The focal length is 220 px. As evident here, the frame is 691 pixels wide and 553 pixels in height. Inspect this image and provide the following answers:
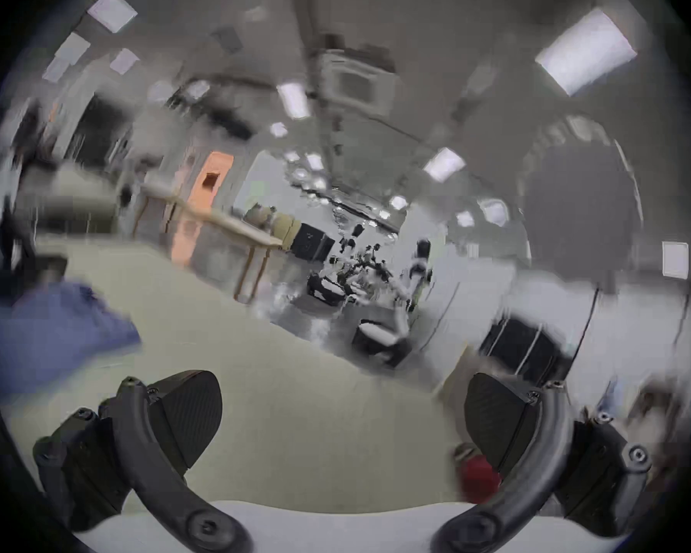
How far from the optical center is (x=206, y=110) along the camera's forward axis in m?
4.813

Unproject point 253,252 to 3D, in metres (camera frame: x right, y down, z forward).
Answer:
(-0.816, -0.209, 1.828)

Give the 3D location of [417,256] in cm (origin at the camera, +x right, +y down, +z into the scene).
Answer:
(88.9, -24.8, 258.1)

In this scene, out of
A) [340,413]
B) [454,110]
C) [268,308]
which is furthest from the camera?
[454,110]

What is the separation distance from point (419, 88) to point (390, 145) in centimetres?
279.4

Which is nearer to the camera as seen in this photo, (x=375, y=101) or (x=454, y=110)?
(x=375, y=101)

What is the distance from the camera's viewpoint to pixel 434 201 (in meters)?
5.658

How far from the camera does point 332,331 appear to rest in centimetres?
272.9

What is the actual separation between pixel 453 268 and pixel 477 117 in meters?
3.384

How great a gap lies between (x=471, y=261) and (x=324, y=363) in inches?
122.16

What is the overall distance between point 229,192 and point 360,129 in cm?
464.6

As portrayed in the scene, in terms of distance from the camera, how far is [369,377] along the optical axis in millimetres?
1005

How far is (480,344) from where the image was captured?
87.02 inches

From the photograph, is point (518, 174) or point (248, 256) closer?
point (248, 256)

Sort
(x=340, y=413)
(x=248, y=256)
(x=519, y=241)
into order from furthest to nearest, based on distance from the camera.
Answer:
(x=519, y=241) > (x=248, y=256) > (x=340, y=413)

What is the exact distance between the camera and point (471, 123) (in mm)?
3592

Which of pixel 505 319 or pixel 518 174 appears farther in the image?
pixel 518 174

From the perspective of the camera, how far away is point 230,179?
6030 mm

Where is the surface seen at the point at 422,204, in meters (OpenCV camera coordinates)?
(2.190, -2.022, 5.706)

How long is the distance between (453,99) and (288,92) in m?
3.334

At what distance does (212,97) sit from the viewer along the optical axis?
14.745ft

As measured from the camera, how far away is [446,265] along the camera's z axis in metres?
3.814

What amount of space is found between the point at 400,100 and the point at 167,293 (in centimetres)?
569.7
